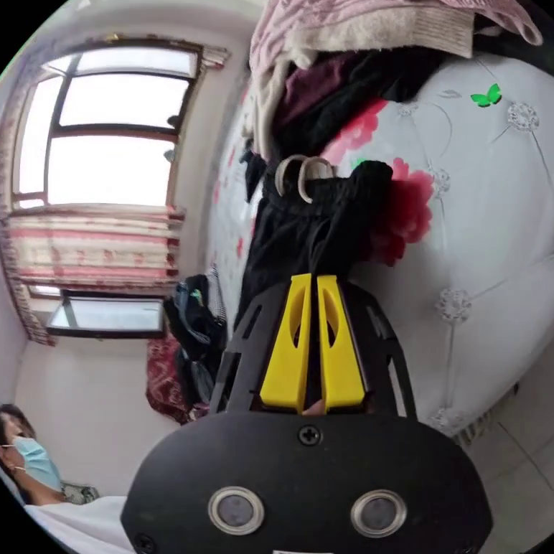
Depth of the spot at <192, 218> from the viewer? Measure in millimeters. Roughly 2060 mm
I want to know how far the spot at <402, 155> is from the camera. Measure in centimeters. Roughly 20.4 cm
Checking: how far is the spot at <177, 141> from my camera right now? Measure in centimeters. Roughly 175.4 cm
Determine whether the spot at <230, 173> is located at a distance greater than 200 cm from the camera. No
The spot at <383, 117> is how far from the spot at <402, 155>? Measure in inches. Roughly 3.4 in
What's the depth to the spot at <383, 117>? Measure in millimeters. Roughly 222 mm
